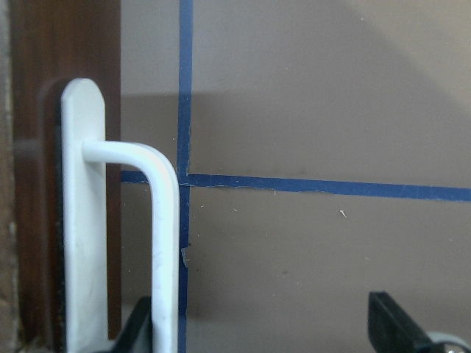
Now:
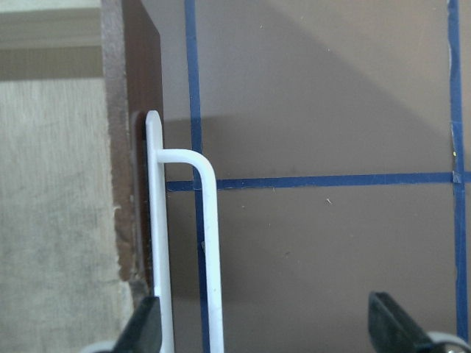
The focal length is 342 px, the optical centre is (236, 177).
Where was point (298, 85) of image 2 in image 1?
[318, 63]
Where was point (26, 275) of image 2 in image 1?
out of view
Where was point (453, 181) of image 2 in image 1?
out of view
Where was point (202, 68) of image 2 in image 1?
[197, 32]
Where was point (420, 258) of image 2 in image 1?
[450, 294]
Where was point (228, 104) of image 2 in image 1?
[227, 81]
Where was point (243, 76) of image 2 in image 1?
[248, 45]
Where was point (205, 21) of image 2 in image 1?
out of view
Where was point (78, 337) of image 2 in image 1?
out of view
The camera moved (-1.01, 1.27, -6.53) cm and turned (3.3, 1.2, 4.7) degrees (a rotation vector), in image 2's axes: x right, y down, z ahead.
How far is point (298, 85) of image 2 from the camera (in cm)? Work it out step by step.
Same point in image 1: (318, 63)
Lens distortion: small
Without the rotation = (318, 63) rotated by (-3.3, -1.2, -4.7) degrees = (301, 79)
Parallax in y = 79 − 85 = -6 px, too small to triangulate
Estimated depth ≈ 31.8 cm
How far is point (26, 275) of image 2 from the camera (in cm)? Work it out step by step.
Same point in image 1: out of view, so can't triangulate
Estimated depth ≈ 22.0 cm
